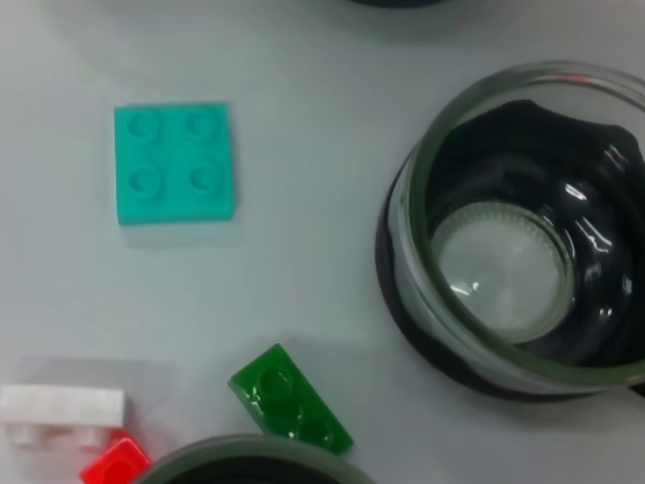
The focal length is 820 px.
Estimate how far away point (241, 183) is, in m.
0.234
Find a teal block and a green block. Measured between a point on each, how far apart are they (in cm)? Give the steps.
Teal block: pixel (175, 162), depth ≈ 22.8 cm
Green block: pixel (290, 399), depth ≈ 21.0 cm
Difference across the image ≈ 6.9 cm
Depth difference = 22.8 - 21.0 = 1.8 cm
Straight-line distance = sqrt(difference across the image^2 + depth difference^2) = sqrt(6.9^2 + 1.8^2) = 7.1 cm
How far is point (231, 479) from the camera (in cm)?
18.7
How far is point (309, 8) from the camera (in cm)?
25.2
